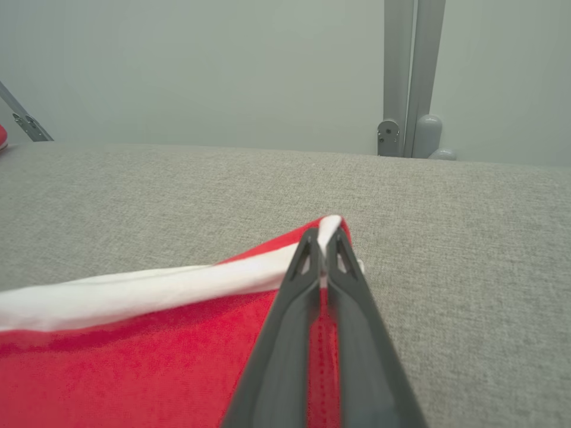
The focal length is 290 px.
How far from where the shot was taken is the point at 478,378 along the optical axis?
98 mm

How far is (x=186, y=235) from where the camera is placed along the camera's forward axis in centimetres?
17.7

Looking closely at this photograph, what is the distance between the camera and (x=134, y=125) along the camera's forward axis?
0.608 m

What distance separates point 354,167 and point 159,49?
42.7 centimetres

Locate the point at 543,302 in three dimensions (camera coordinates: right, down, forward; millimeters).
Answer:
(106, 37, 109)

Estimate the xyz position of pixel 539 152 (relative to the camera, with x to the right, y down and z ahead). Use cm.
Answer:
(34.4, -8.4, 36.1)

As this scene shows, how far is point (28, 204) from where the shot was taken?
24.2 cm

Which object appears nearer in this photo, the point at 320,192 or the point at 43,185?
the point at 320,192

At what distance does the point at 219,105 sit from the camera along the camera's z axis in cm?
51.6

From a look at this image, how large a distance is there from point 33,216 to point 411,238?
26.3 cm

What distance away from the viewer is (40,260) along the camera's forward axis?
0.621 ft

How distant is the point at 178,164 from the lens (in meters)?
0.239

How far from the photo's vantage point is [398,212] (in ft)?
0.519

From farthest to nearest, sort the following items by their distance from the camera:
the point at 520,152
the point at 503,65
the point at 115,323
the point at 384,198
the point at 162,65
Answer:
the point at 162,65 → the point at 520,152 → the point at 503,65 → the point at 384,198 → the point at 115,323

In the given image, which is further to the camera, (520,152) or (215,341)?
(520,152)

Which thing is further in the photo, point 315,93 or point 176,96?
point 176,96

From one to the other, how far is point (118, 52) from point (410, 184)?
538 mm

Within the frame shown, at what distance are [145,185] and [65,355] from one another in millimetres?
124

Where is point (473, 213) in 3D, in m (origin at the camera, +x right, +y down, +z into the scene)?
(0.101, 0.000, 0.148)

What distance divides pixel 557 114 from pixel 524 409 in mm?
392

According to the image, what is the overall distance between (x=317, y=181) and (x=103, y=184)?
0.169 metres

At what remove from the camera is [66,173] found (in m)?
0.266

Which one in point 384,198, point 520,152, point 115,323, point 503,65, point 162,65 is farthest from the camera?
point 162,65
